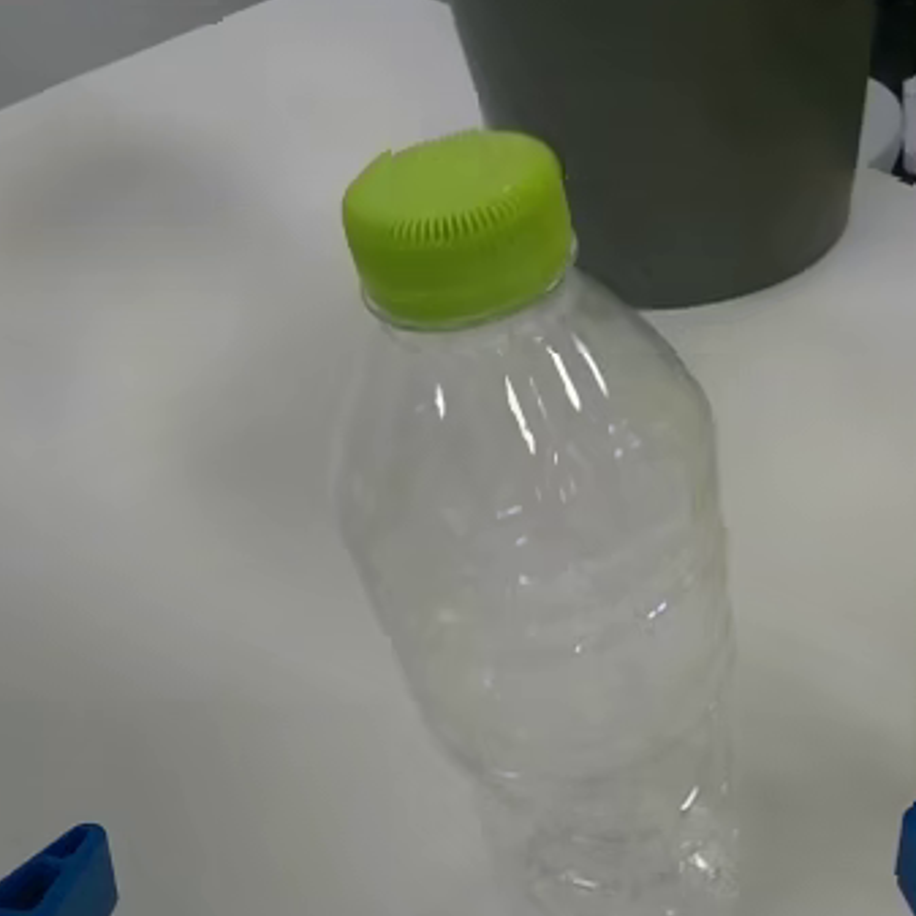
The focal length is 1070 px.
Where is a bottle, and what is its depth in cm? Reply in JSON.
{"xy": [536, 512], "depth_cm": 15.8}
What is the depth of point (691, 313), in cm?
46.5
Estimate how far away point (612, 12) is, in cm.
37.1
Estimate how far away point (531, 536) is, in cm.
16.0
